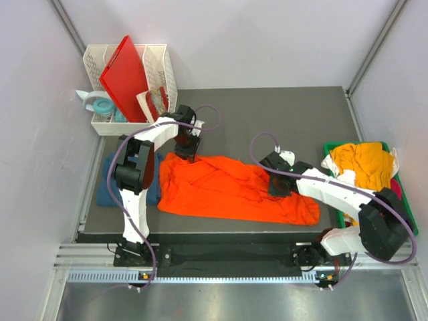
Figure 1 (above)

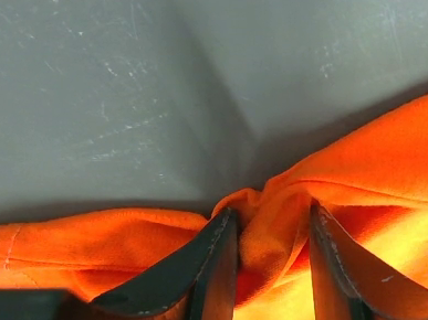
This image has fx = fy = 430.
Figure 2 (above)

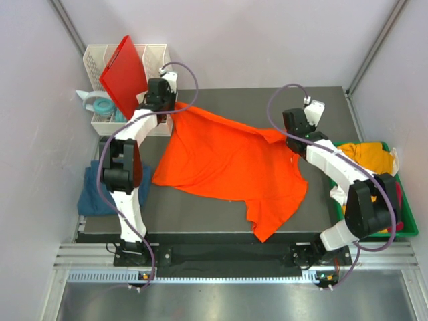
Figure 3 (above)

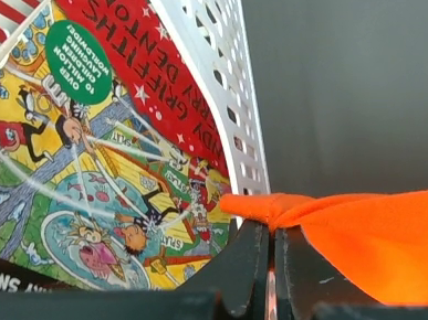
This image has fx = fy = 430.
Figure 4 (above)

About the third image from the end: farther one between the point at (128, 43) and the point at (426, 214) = point at (426, 214)
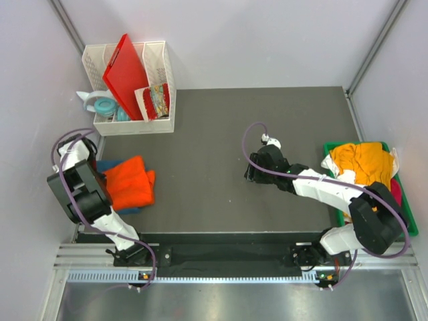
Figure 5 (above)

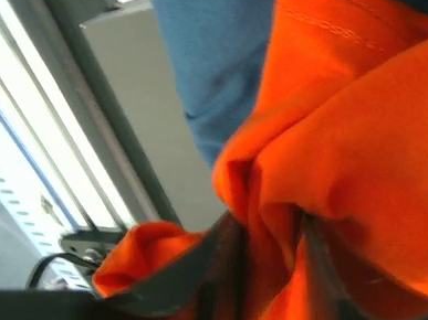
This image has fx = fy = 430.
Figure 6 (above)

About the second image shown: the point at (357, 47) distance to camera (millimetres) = 109
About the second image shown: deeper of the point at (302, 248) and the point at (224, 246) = point at (302, 248)
